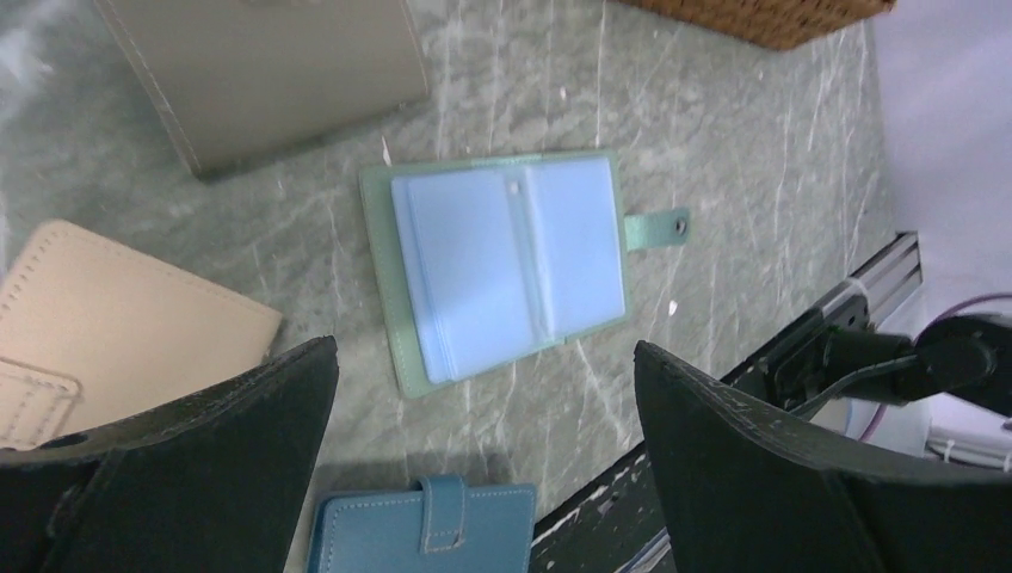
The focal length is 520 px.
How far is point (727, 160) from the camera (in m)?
0.390
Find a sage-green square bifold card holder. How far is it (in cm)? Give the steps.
Location: (504, 235)
Edge pixels: (515, 157), (551, 345)
Span in pixels = sqrt((551 - 515)^2 + (345 - 157)^2) = 191 px
Real span ≈ 10.1 cm
Distance = focal length * real span / span in pixels = 520 * 10.1 / 191 = 27.5 cm
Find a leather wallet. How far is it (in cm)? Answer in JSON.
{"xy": [448, 528], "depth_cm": 22.6}
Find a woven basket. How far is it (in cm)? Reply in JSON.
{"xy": [778, 24], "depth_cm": 36.6}
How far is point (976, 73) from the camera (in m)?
0.540
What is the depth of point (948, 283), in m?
0.634
